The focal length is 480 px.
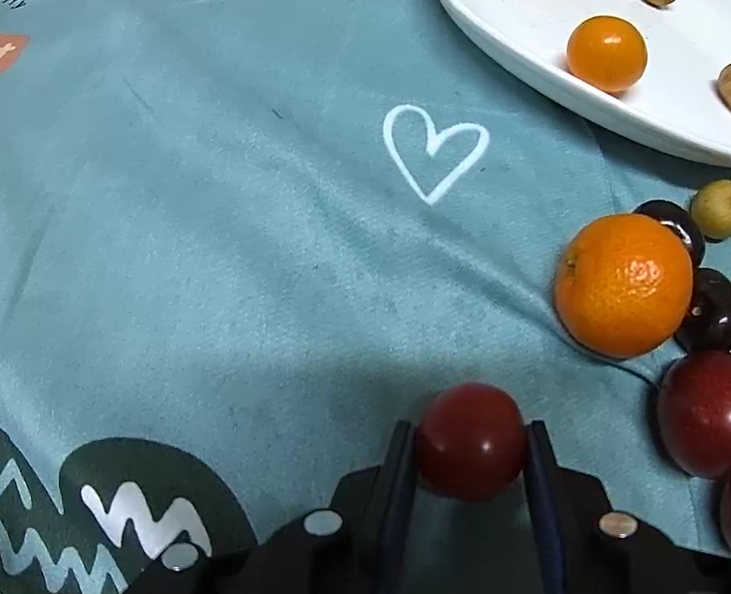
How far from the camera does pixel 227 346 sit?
0.479ft

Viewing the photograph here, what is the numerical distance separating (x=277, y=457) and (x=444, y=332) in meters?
0.06

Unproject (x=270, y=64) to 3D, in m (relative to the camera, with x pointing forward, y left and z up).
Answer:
(0.201, 0.048, 0.106)

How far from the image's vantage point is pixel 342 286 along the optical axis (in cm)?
15.6

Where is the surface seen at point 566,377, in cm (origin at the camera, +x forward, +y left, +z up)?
(14.3, -6.4, -2.6)

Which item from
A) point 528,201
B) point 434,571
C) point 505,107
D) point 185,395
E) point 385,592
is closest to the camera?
point 385,592

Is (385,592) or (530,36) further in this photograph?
(530,36)

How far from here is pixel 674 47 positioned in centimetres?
22.4

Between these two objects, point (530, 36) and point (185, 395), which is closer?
point (185, 395)

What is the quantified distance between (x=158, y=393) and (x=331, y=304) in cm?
6.3

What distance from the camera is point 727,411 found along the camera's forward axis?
103 millimetres

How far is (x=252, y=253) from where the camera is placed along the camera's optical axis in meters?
0.16

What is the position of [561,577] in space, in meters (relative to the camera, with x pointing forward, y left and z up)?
(0.064, -0.030, -0.047)

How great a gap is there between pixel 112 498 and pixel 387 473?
83mm

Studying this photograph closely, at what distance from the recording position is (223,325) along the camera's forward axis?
0.15 meters

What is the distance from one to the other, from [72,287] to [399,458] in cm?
13.2

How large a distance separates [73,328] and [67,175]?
2.87 inches

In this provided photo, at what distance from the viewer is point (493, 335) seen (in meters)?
0.15

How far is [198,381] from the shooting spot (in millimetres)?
141

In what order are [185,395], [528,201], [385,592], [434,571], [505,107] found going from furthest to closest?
1. [505,107]
2. [528,201]
3. [185,395]
4. [434,571]
5. [385,592]

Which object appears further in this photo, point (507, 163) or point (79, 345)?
point (507, 163)

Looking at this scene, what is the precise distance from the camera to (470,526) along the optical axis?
12.3 centimetres

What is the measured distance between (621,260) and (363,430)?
0.291ft
